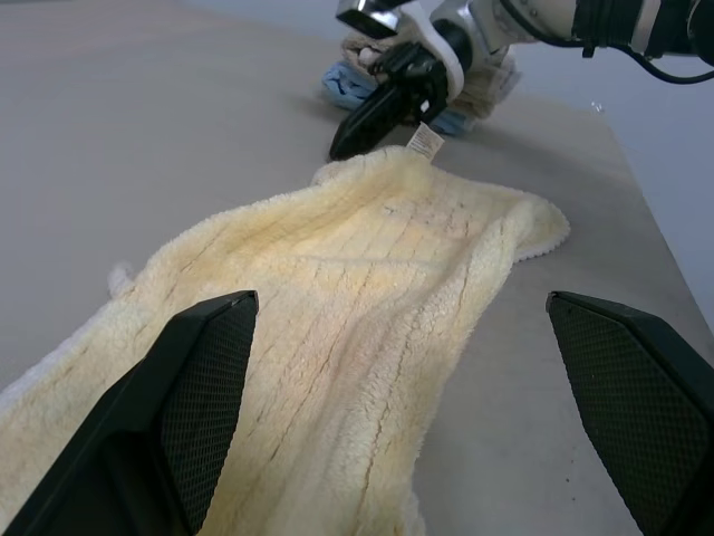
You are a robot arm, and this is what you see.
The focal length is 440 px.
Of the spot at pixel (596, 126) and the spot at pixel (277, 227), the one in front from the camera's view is the spot at pixel (277, 227).
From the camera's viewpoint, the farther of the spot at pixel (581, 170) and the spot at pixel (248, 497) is the spot at pixel (581, 170).
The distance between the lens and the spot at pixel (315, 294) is 8.0 inches.
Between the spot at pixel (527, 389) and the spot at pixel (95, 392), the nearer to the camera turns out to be the spot at pixel (95, 392).
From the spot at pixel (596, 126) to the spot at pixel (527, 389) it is 18.1 inches.
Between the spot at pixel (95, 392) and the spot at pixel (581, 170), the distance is 16.4 inches.
